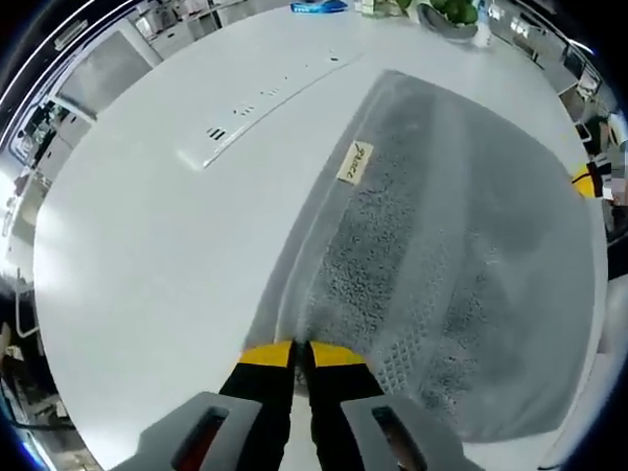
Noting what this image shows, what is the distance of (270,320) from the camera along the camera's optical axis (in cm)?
12.4

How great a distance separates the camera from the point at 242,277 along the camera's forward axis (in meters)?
0.140

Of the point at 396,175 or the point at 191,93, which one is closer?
the point at 396,175

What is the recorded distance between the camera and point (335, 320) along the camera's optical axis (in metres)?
0.117

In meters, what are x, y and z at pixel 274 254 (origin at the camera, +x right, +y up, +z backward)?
(-0.026, -0.012, -0.144)

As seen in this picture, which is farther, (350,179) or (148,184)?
(148,184)

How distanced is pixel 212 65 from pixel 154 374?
0.468 meters

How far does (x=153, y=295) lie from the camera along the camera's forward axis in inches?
5.51

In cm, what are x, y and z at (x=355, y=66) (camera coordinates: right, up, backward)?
(5.7, 23.1, -23.2)

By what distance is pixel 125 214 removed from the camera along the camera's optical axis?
175mm

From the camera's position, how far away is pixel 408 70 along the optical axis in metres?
0.227

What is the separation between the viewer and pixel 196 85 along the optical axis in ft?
0.853

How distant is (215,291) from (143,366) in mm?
103

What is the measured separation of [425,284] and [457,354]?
0.171 ft

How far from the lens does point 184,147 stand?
0.647 feet

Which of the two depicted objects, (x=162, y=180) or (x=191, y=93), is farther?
(x=191, y=93)

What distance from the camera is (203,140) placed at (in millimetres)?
196

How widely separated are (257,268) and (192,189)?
0.100m

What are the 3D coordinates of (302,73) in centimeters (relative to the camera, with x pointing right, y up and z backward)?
(-1.4, 21.0, -23.0)

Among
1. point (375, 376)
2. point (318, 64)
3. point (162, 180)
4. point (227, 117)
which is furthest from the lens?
point (318, 64)

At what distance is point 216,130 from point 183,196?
84 millimetres

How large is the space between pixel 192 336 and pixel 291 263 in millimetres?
89

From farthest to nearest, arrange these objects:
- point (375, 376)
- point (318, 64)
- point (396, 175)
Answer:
point (318, 64) > point (396, 175) > point (375, 376)
